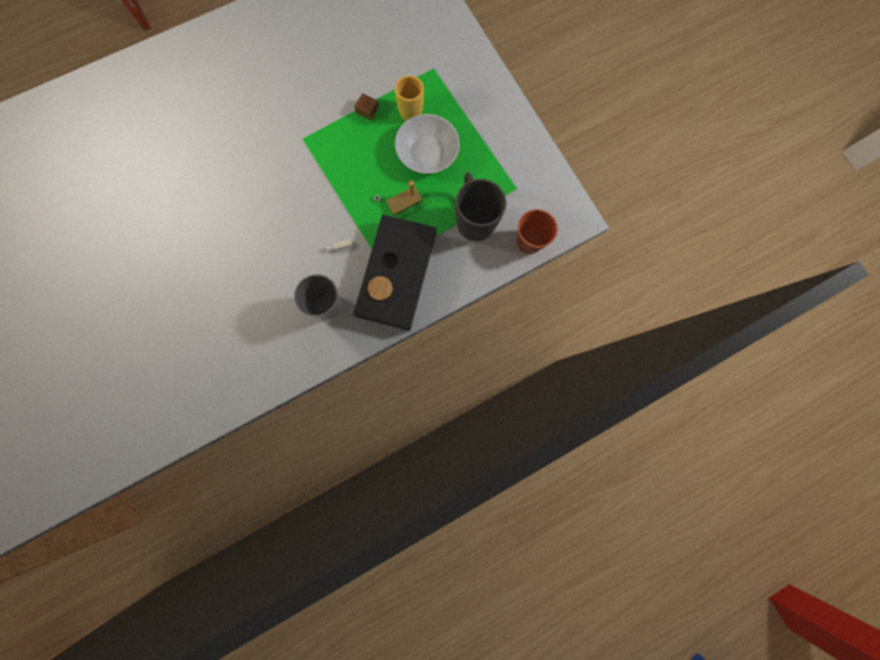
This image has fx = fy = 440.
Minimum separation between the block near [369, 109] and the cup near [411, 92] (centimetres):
5
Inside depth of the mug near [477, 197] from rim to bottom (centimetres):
10
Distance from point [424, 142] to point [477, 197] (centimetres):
19
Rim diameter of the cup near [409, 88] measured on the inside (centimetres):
5
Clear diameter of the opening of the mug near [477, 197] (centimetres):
9
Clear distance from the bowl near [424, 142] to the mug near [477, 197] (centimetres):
5
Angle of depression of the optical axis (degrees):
80
